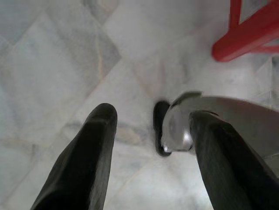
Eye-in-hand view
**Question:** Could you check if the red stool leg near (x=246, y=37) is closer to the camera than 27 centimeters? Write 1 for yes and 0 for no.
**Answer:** 0

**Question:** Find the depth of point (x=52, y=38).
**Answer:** 63.9 centimeters

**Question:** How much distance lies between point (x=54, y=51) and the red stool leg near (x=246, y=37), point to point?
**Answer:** 61.6 centimeters

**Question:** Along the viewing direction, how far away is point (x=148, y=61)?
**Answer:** 63.3 centimeters

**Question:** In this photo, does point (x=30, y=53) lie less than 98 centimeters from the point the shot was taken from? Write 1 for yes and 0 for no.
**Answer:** 1

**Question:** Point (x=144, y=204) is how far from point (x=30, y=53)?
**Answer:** 70.6 centimeters

